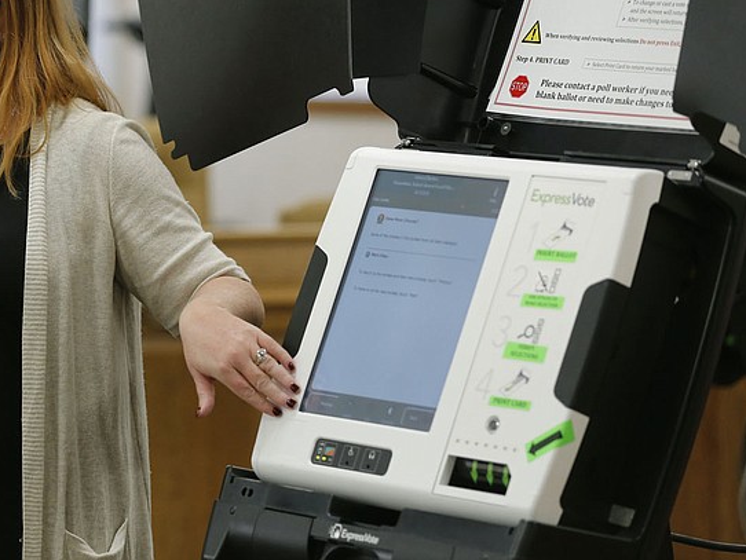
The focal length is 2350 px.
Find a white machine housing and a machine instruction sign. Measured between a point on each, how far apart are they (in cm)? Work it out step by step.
White machine housing: pixel (453, 330), depth ≈ 245.2 cm
Machine instruction sign: pixel (603, 15), depth ≈ 263.1 cm
Offset across the image ≈ 38.9 cm
Depth offset = 263.1 - 245.2 = 17.9 cm
Straight-line distance = sqrt(offset across the image^2 + depth offset^2) = sqrt(38.9^2 + 17.9^2) = 42.8 cm
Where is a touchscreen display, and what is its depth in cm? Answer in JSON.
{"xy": [405, 299], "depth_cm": 249.1}
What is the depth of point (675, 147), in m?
2.586
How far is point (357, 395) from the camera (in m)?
2.484
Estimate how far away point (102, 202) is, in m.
3.021
